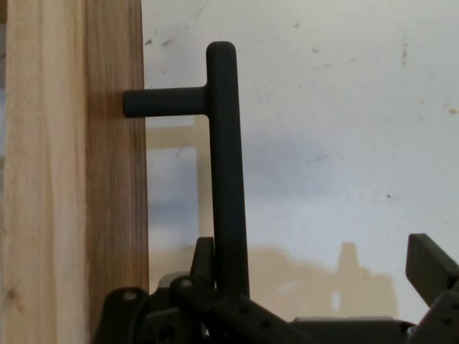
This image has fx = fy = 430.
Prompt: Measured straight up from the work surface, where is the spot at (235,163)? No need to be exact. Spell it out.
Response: four inches

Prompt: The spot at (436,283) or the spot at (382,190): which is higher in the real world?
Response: the spot at (436,283)

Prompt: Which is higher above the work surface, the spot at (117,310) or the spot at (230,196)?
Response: the spot at (117,310)

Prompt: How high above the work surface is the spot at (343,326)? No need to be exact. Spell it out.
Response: six inches

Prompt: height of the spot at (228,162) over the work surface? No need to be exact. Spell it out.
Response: four inches

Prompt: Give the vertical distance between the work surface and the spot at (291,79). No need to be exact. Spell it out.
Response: zero inches

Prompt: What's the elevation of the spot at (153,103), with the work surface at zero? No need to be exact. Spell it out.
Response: three inches

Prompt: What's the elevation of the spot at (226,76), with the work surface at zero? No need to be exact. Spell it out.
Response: four inches

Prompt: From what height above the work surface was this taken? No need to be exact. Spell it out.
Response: eleven inches

